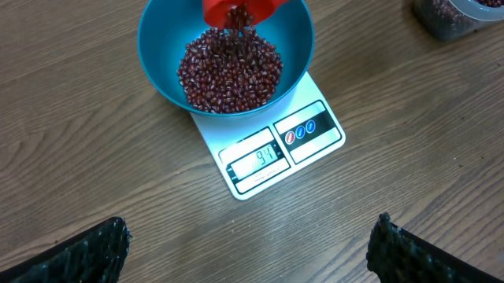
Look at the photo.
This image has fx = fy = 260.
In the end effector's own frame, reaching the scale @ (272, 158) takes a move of 0.9 inches right, 3.0 inches down and 7.5 inches forward.
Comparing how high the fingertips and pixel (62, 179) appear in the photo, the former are lower.
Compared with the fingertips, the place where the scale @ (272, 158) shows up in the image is higher.
